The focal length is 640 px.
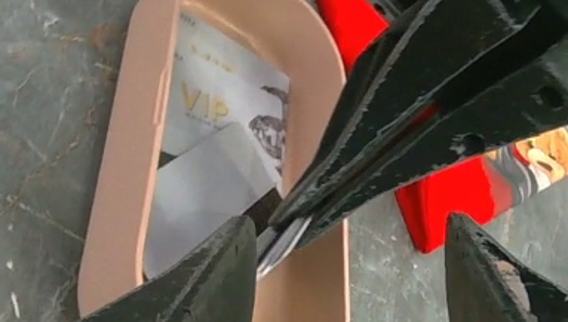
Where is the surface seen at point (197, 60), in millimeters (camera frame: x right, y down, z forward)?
(-39, -47, 301)

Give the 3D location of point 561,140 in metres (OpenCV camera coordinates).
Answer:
(0.285, -0.021, 0.630)

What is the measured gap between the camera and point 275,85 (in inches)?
13.16

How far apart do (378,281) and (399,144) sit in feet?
0.58

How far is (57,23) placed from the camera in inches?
10.47

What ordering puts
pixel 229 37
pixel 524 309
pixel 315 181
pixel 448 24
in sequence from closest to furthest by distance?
pixel 524 309 → pixel 448 24 → pixel 315 181 → pixel 229 37

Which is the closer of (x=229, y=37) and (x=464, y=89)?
(x=464, y=89)

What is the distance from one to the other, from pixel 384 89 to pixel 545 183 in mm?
417

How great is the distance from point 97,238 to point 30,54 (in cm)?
7.8

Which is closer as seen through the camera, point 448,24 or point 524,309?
point 524,309

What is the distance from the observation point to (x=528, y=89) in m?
0.16

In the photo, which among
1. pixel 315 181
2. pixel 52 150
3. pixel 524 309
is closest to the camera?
pixel 524 309

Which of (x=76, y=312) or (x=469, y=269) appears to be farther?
(x=76, y=312)

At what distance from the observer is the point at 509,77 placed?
16.5 cm

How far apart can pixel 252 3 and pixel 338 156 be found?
140mm

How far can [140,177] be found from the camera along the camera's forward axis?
0.22m

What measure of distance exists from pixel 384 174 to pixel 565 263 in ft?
1.45

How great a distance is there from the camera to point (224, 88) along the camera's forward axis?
307mm

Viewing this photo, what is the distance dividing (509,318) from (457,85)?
0.11 metres

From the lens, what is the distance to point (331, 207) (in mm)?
215

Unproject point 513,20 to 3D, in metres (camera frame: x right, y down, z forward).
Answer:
(0.058, -0.035, 0.154)

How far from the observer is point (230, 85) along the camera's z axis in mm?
310

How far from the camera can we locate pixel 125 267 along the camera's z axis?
0.21m
